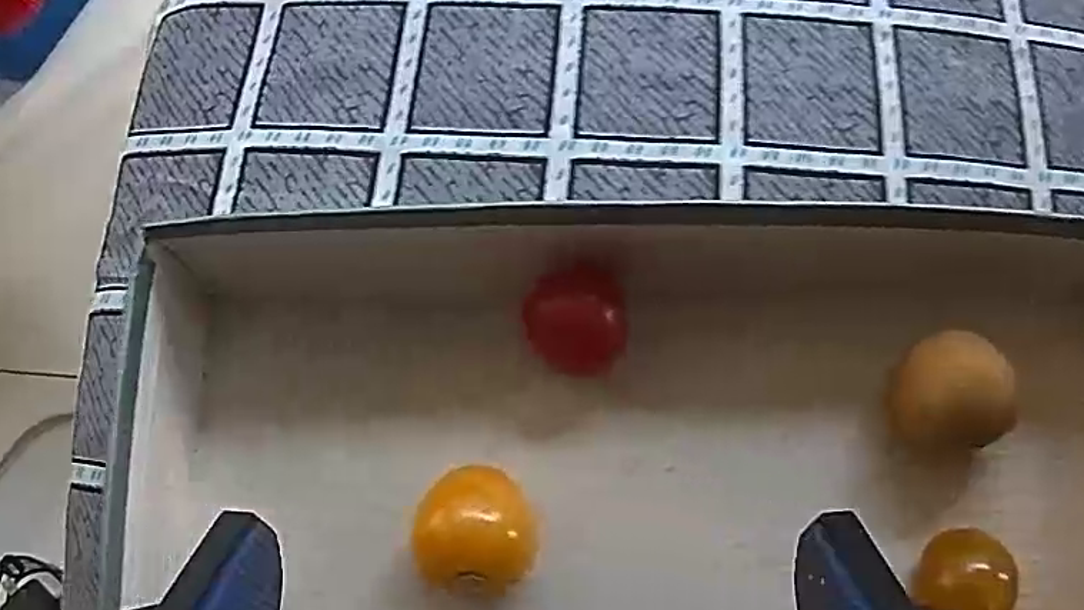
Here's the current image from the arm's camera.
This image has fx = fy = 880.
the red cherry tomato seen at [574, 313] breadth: 0.020 m
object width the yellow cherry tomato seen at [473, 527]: 0.023 m
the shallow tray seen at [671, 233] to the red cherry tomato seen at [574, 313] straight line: 0.024 m
